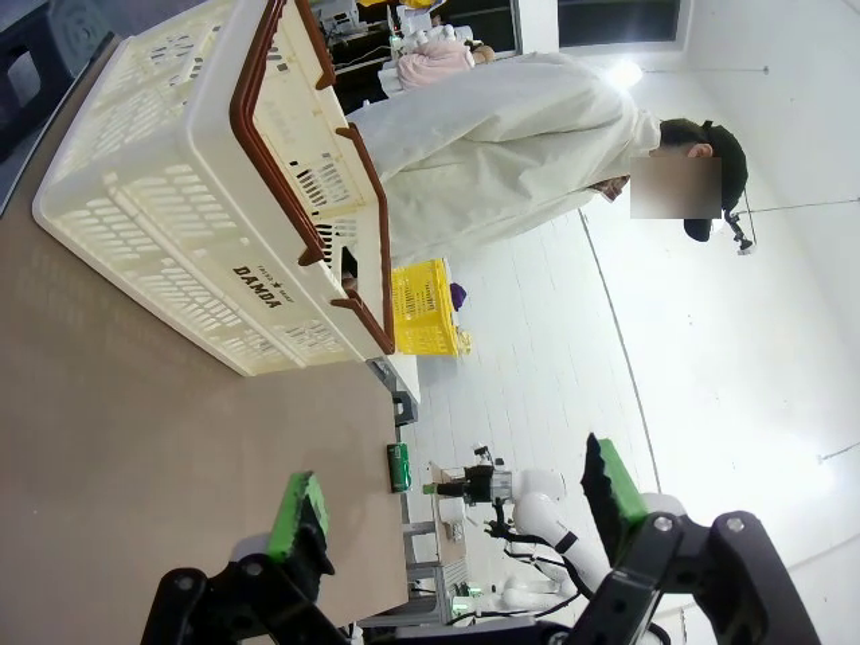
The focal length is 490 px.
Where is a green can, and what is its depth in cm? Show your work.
Location: (395, 466)
Edge pixels: (396, 444), (402, 492)
Size in pixels = √((402 − 396)² + (492 − 444)²) = 48 px
Real size ≈ 13.2 cm
Distance from the camera = focal length × real size ÷ size in pixels = 490 × 13.2 ÷ 48 = 134.8 cm
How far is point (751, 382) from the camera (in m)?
3.65
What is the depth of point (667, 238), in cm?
427.1
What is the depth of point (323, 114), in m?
0.53
